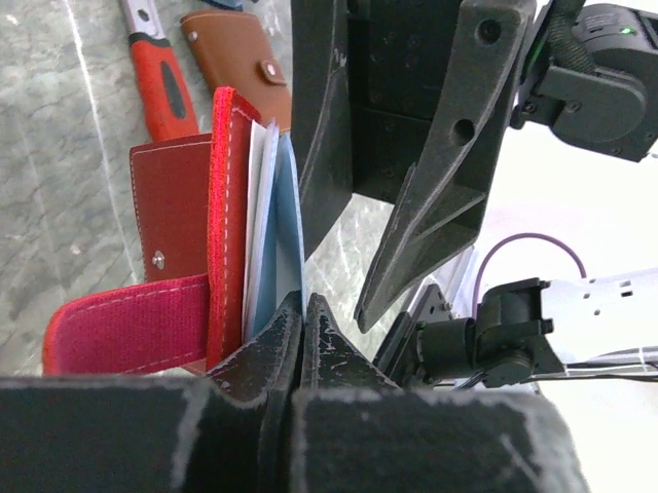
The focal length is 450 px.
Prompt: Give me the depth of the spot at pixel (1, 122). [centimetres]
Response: 22.3

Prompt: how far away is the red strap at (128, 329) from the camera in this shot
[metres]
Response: 0.094

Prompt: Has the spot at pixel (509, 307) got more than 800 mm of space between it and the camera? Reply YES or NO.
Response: NO

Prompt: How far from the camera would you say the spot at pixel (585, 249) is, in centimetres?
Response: 65.9

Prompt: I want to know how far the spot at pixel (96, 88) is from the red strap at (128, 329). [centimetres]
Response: 23.2

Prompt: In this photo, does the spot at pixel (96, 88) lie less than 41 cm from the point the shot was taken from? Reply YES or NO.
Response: YES

